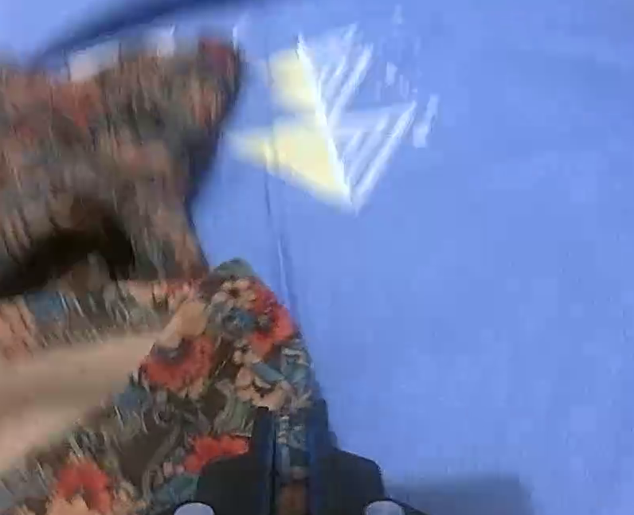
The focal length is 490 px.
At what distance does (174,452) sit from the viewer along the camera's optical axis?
120mm

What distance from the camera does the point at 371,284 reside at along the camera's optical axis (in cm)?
16.5

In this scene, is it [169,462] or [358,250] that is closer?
[169,462]

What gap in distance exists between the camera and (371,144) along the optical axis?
8.23 inches

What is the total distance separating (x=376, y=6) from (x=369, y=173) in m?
0.156

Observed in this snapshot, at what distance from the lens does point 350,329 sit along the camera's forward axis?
0.156 m

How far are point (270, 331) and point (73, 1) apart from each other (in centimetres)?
33.1

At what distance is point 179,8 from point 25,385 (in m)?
0.304

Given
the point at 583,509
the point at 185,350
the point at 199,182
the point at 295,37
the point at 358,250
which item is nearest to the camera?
the point at 583,509

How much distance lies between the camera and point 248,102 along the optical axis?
0.247 metres

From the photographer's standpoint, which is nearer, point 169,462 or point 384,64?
point 169,462

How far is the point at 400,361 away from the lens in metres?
0.147

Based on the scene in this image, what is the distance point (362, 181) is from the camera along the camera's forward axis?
196 millimetres

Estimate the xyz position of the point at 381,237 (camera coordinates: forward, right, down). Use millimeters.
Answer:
(177, 23, -7)

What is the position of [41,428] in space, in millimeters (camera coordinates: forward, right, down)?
(128, -85, 51)

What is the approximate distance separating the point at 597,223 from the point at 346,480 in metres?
0.135

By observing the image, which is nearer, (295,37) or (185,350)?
(185,350)

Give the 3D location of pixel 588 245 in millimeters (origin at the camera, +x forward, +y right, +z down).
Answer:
(158, 98, -6)

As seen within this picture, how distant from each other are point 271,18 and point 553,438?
0.297m

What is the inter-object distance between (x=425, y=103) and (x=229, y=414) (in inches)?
6.55

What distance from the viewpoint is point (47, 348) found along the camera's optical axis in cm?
14.7

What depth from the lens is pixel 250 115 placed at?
239mm

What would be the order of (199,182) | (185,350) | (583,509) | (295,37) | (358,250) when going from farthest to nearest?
(295,37), (199,182), (358,250), (185,350), (583,509)
